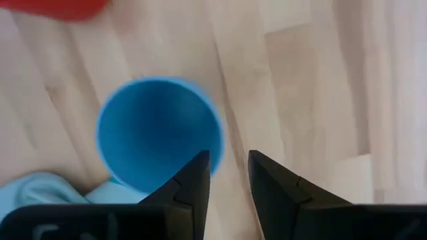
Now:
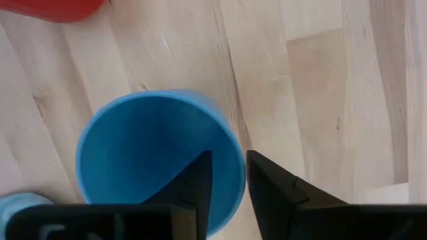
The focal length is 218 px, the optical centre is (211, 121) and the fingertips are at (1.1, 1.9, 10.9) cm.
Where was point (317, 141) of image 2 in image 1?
[293, 121]
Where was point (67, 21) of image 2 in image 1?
[74, 20]
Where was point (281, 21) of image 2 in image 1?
[260, 17]
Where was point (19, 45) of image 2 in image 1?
[31, 41]
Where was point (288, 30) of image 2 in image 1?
[267, 24]
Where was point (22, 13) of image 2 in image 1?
[33, 13]
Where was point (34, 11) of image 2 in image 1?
[43, 11]
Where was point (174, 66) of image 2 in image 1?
[168, 57]
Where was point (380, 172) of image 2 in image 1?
[346, 147]
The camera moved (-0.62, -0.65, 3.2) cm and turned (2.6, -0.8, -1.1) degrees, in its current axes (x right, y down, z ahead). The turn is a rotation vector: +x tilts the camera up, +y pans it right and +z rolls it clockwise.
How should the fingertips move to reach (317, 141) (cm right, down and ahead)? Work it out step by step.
In image 1: (293, 121)
Lens distortion: small
Without the rotation = (293, 121) rotated by (-2.6, 0.8, 1.1) degrees = (296, 133)
Parallax in x = 296 − 317 = -21 px
Pixels from centre = 296 − 211 = 85 px
Depth = (focal length × move right − pixels from centre × move ahead) / parallax = (218 × (-0.62) − 85 × 3.2) / (-21) = (-135.16 − 272) / (-21) = -407.16 / (-21) = 19.4 cm
Right of the camera = (x − centre x) × depth / focal length = (317 − 211) × 19.4 / 218 = 9.4 cm
Down from the camera = (y − centre y) × depth / focal length = (141 − 121) × 19.4 / 218 = 1.8 cm
From the fingertips = (right, down, depth) − fingertips = (9.4, 1.8, 19.4) − (1.1, 1.9, 10.9) = (8.3, -0.1, 8.5) cm
Would the fingertips close on that exact spot? no
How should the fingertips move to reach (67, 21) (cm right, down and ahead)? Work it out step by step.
In image 1: (74, 20)
Lens distortion: small
Without the rotation = (74, 20) rotated by (-2.6, 0.8, 1.1) degrees = (83, 30)
Parallax in x = 83 − 67 = 16 px
Pixels from centre = 83 − 211 = -128 px
Depth = (focal length × move right − pixels from centre × move ahead) / parallax = (218 × (-0.62) − (-128) × 3.2) / 16 = (-135.16 − (-409.6)) / 16 = 274.44 / 16 = 17.2 cm
Right of the camera ≈ -11.5 cm
Down from the camera ≈ -8.0 cm
From the fingertips = (right, down, depth) − fingertips = (-11.5, -8.0, 17.2) − (1.1, 1.9, 10.9) = (-12.6, -9.9, 6.3) cm
Would the fingertips close on that exact spot? no
